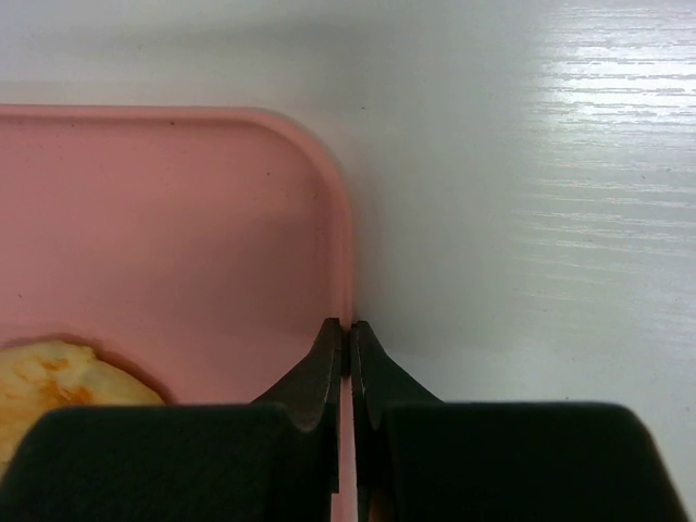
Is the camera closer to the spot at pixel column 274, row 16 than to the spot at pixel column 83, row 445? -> nope
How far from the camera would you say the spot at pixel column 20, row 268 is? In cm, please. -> 17.0
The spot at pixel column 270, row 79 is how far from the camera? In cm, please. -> 12.8
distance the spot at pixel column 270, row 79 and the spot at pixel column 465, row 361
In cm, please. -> 11.0
